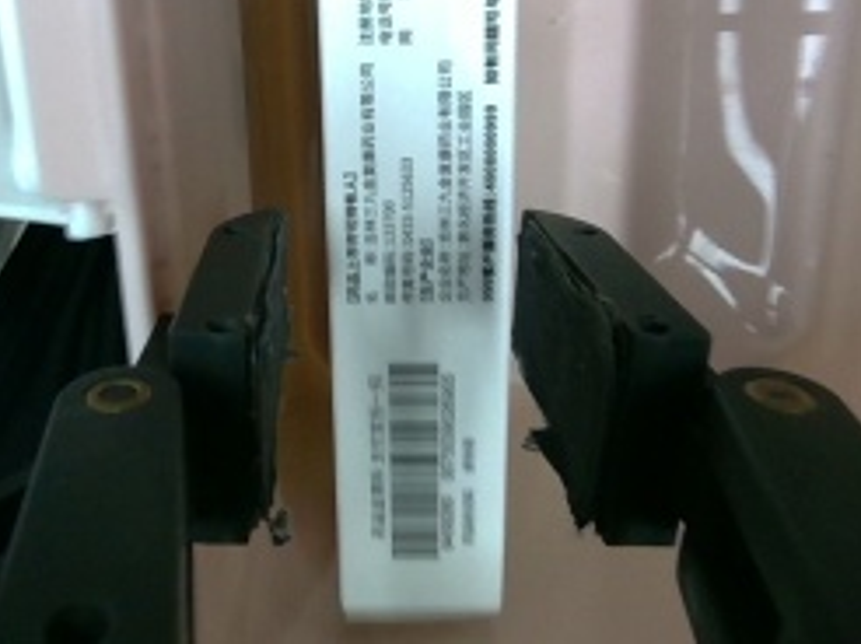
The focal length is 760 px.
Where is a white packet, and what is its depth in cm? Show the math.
Location: (418, 155)
Opposite edges: (327, 211), (512, 211)
Apparent size = 512 - 327 = 185 px
Physical size ≈ 2.8 cm
Distance = focal length · physical size / apparent size = 760 · 2.8 / 185 = 11.5 cm
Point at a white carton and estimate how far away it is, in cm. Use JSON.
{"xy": [418, 208], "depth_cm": 11.6}
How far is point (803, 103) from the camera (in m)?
0.199
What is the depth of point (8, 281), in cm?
30.0
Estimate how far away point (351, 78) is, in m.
0.111
